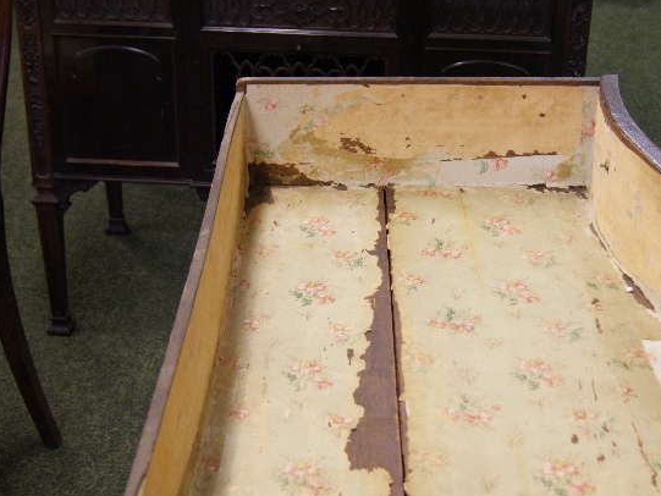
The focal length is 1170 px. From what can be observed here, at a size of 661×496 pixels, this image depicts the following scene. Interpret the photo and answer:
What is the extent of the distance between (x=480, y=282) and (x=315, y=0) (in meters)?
1.00

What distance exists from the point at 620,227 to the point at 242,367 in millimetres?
636

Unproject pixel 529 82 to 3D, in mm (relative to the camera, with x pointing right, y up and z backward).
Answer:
(336, 279, -1977)

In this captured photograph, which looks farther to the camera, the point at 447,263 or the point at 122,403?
the point at 122,403

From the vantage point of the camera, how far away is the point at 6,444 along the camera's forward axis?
243 centimetres

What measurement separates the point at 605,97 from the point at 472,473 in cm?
81

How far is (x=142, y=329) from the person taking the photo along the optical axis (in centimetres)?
281

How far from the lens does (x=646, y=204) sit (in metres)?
1.68

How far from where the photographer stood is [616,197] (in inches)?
71.5

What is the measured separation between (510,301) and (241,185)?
513 mm

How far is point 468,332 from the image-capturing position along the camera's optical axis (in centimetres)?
164

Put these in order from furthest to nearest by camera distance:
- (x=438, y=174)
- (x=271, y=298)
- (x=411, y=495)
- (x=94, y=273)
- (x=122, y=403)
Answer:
(x=94, y=273), (x=122, y=403), (x=438, y=174), (x=271, y=298), (x=411, y=495)

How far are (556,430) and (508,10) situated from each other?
1295mm

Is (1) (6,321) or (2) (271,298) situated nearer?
(2) (271,298)

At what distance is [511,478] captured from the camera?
1349mm

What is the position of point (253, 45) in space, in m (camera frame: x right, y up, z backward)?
(-0.17, 0.44, -2.58)

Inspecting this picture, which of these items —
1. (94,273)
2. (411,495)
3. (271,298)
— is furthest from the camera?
(94,273)

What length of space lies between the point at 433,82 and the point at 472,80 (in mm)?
66

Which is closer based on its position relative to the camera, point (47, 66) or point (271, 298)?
point (271, 298)

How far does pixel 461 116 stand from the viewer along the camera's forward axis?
202 cm

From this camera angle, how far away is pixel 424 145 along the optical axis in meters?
2.05

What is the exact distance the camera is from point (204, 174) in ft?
8.91

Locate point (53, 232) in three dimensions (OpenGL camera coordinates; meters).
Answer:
(-0.65, 0.03, -2.75)
